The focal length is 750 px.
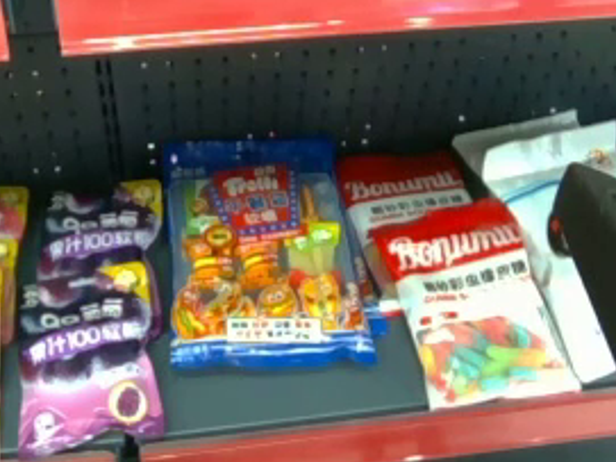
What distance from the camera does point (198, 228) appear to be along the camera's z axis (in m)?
0.65

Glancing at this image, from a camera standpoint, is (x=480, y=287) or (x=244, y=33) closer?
(x=244, y=33)

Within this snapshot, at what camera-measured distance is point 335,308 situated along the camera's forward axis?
61.9 cm

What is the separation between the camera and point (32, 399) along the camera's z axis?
1.848ft

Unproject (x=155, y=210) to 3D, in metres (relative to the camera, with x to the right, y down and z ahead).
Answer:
(-0.141, -0.019, 0.679)

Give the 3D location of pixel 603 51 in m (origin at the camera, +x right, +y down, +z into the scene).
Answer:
(0.294, -0.181, 0.784)

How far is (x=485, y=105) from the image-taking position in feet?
2.60

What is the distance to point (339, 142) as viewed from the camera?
775 millimetres

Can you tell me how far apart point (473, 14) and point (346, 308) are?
1.215 feet

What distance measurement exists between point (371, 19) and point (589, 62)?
0.58 metres

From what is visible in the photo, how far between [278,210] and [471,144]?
0.692ft

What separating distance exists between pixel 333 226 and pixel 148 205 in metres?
0.17

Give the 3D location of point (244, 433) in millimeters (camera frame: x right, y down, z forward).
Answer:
(-50, 157, 580)

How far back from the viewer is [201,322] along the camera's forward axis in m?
0.60

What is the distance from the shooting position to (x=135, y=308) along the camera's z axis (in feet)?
2.04

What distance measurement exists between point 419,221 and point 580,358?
173 mm

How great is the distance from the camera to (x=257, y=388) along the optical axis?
595 millimetres

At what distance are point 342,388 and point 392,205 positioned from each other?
0.19 m

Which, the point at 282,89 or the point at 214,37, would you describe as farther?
the point at 282,89

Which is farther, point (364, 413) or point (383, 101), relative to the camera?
point (383, 101)

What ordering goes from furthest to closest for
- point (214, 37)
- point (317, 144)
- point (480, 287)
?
point (317, 144) → point (480, 287) → point (214, 37)

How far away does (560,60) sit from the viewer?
77.6cm

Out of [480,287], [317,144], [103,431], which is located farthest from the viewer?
[317,144]
